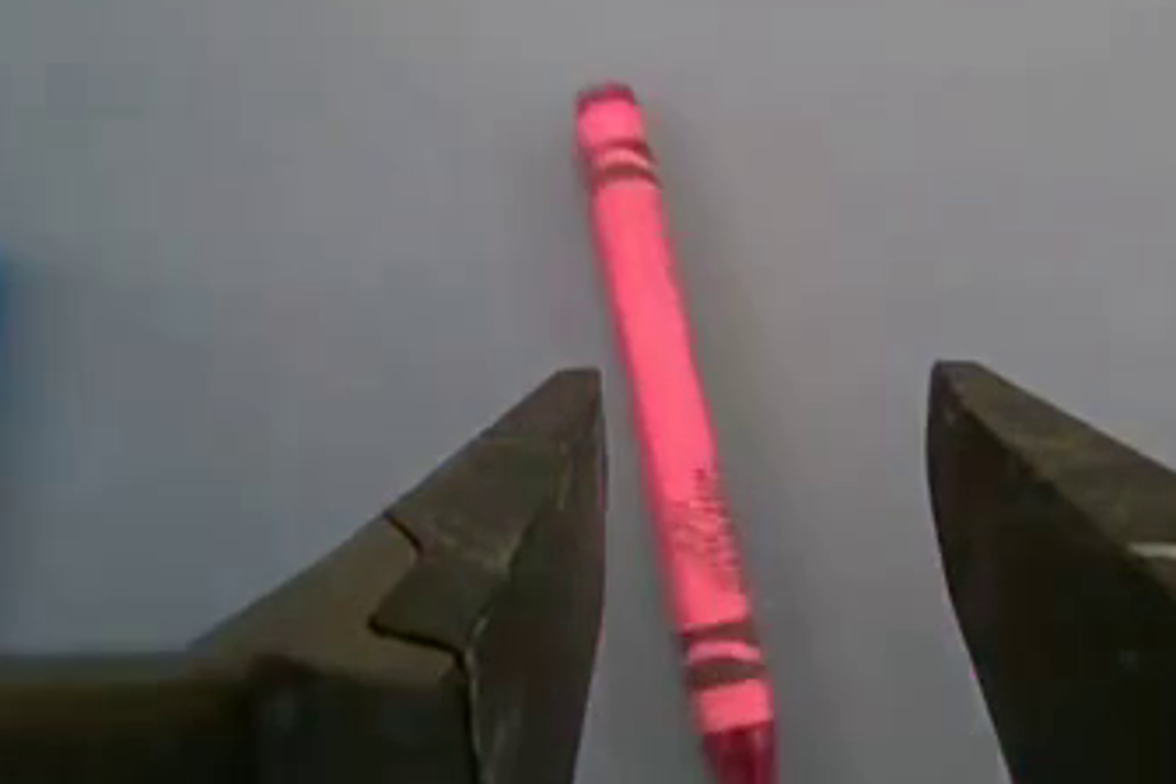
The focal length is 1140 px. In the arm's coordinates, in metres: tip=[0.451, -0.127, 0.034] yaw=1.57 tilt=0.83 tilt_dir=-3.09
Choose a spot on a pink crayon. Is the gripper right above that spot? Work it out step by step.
Pink crayon: at (726, 680)
Where the gripper would land: (758, 511)
Offset right in the picture: about -0.004 m
Offset up in the picture: about -0.020 m
Picture right, in the arm's axes = (cos(yaw), sin(yaw)) = (cos(1.57), sin(1.57)) = (0.001, 1.000)
Picture up, in the arm's axes = (-sin(yaw), cos(yaw)) = (-1.000, 0.001)
Move = offset right * picture right + offset up * picture up = -0.004 * (0.001, 1.000) + (-0.020) * (-1.000, 0.001) = (0.020, -0.004) m
New position = tip + move = (0.451, -0.127) + (0.020, -0.004) = (0.471, -0.131) m
Distance to move = sqrt(0.020^2 + (-0.004)^2) = 0.02040 m
Lined up (within 0.02 m)? 0.02040 >= 0.02, so no
